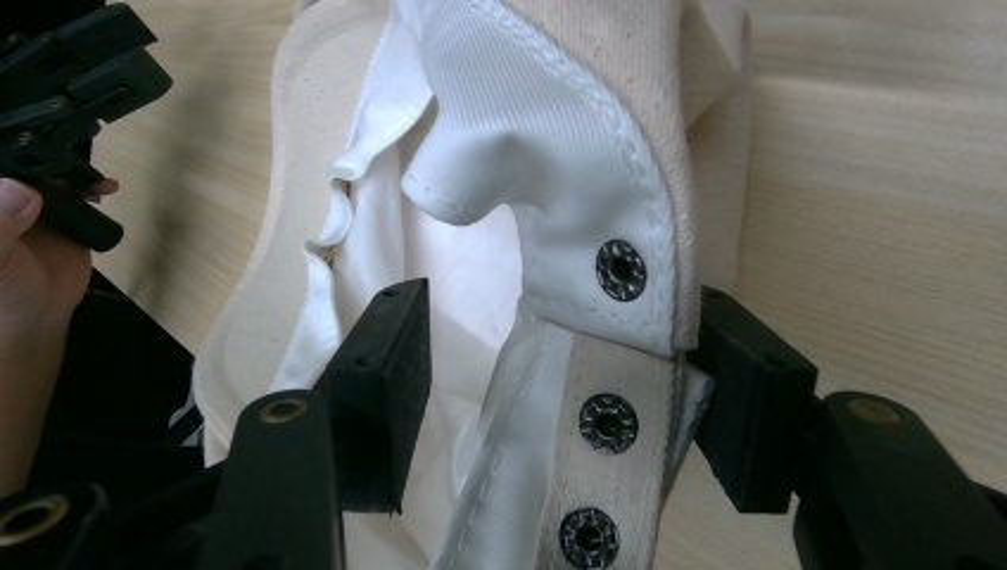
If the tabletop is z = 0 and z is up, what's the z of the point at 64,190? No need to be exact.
7 centimetres
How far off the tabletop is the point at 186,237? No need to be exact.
0 centimetres
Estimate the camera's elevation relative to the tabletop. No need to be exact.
17 centimetres
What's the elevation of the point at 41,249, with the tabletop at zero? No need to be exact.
7 centimetres
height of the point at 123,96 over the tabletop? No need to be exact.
6 centimetres
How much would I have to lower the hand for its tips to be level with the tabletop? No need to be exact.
7 centimetres
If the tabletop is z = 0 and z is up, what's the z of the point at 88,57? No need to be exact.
6 centimetres
